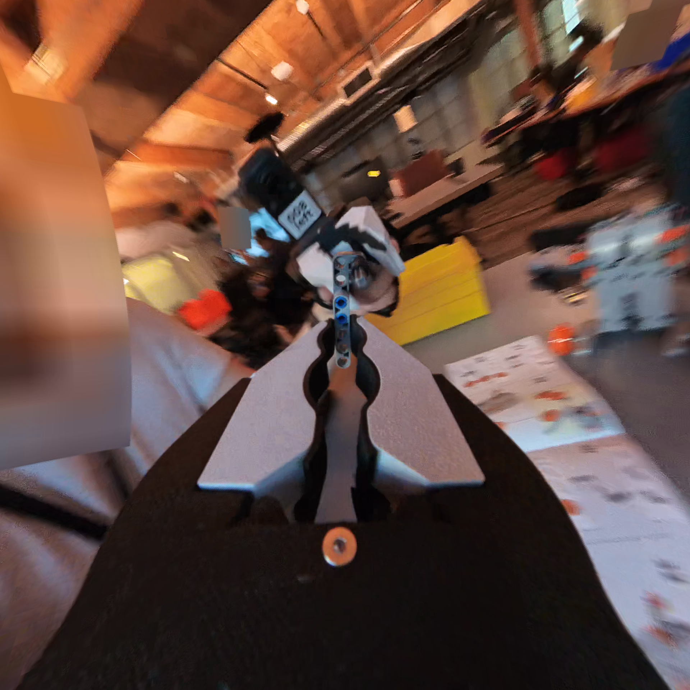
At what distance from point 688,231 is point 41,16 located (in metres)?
4.29

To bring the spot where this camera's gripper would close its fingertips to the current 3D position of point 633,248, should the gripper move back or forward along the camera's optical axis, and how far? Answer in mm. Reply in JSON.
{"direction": "forward", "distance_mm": 138}

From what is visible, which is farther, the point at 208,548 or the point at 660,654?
the point at 660,654

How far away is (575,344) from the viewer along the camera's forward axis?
354 millimetres

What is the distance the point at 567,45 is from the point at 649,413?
745.6 cm

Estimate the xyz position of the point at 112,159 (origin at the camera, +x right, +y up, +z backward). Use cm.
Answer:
(-263.8, 210.8, -328.2)

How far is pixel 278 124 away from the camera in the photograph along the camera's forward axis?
2.56 meters

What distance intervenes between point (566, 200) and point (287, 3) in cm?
418.2

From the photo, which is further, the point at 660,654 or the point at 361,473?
the point at 361,473

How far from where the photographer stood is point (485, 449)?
7.1cm

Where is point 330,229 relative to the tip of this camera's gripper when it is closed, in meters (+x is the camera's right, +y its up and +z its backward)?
(-0.012, 0.092, -0.112)

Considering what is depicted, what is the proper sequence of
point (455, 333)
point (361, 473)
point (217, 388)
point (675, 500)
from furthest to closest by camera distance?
point (455, 333)
point (217, 388)
point (361, 473)
point (675, 500)

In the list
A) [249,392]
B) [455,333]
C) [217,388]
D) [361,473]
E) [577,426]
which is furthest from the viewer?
[455,333]

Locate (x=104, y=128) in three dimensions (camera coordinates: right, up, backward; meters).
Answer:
(-2.417, 2.172, -2.904)

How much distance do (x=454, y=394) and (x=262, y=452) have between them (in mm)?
57

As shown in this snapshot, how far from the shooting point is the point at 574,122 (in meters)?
2.84

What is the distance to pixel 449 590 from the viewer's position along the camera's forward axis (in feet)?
0.15

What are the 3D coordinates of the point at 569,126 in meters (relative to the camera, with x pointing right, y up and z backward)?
(2.290, 2.224, -2.949)

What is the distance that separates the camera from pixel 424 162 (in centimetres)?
255.4

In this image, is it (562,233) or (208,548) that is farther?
(562,233)

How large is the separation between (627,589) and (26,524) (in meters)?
0.48

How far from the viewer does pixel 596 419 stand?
259 mm

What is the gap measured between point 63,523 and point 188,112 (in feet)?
17.39

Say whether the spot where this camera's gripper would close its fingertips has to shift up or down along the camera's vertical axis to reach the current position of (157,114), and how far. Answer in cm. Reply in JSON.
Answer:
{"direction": "up", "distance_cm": 244.1}

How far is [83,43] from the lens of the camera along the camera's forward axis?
2.34m

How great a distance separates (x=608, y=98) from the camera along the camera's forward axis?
2155mm

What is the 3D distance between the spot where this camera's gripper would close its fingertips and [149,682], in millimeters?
131
